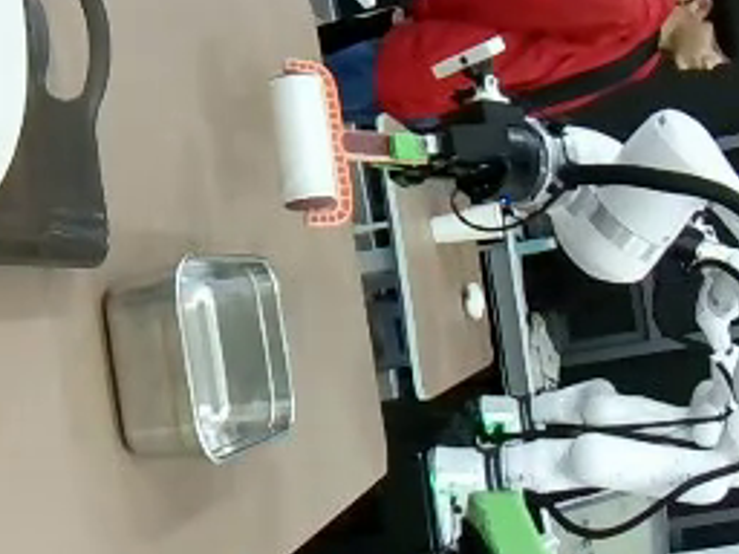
Range to the surface at [622, 113]? Approximately 5.028 meters.
between the surface at [368, 414] and the surface at [128, 399] which is further from camera the surface at [368, 414]
The surface at [295, 301] closer than the surface at [137, 460]? (yes/no) no
does the surface at [264, 18] exceed 2 meters in distance from the camera
(yes/no) no
Measure the straight-line distance from the surface at [264, 18] to the surface at [622, 113]. Straight line: 4.239 meters.
Depth reading at the surface at [229, 324]? The camera is 0.703 meters from the surface at [229, 324].
